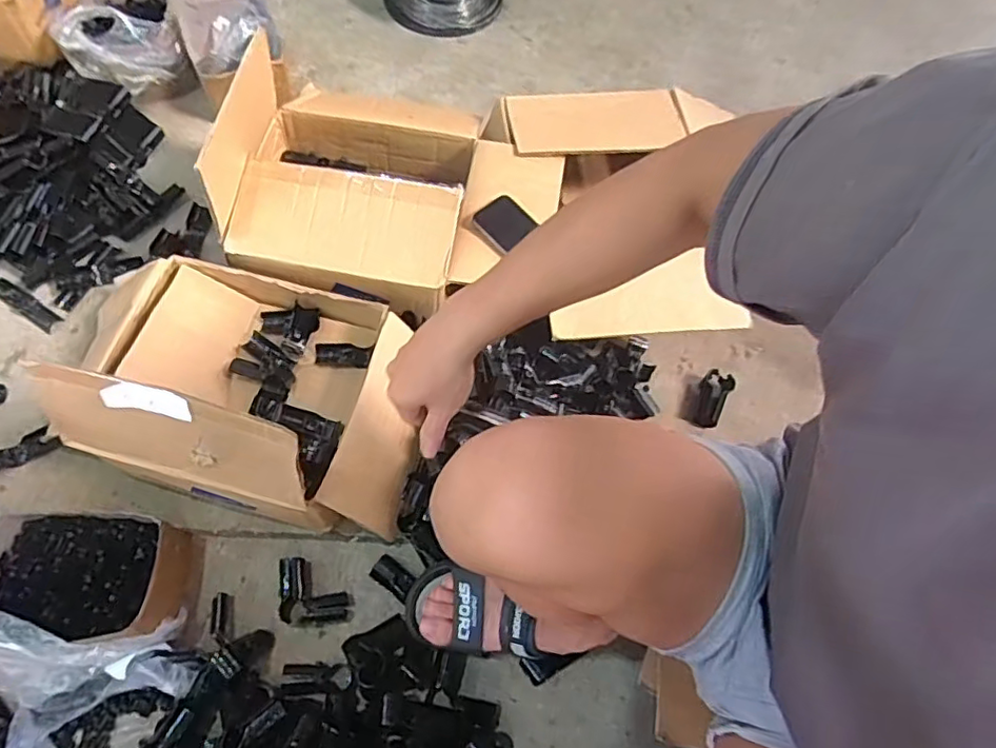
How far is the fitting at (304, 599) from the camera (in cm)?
78.1
